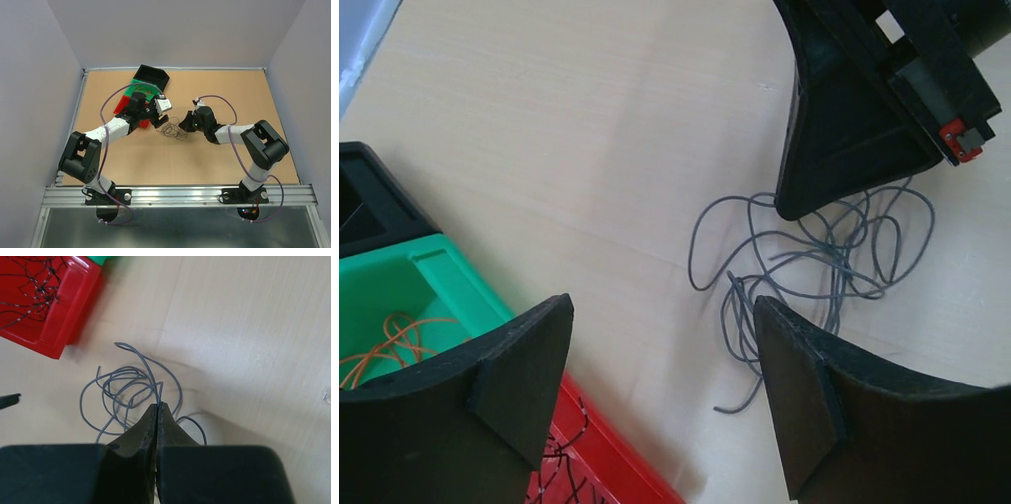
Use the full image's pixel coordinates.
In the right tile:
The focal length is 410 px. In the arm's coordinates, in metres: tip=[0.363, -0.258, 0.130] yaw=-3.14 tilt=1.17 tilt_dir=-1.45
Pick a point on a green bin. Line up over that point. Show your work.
Green bin: at (439, 275)
Where the gripper would land: (717, 329)
Gap right in the picture ≈ -0.171 m
Gap up in the picture ≈ 0.035 m
Picture right, in the arm's axes = (cos(yaw), sin(yaw)) = (cos(-3.14), sin(-3.14)) = (-1.000, -0.002)
Picture up, in the arm's axes = (-sin(yaw), cos(yaw)) = (0.002, -1.000)
Move = gap right × picture right + gap up × picture up = -0.171 × (-1.000, -0.002) + 0.035 × (0.002, -1.000) = (0.171, -0.035) m
New position = tip + move = (0.363, -0.258) + (0.171, -0.035) = (0.534, -0.293) m
Length of the move = √(0.171² + (-0.035)²) = 0.175 m
Lined up to begin with (within 0.02 m)? 0.175 ≥ 0.02, so no
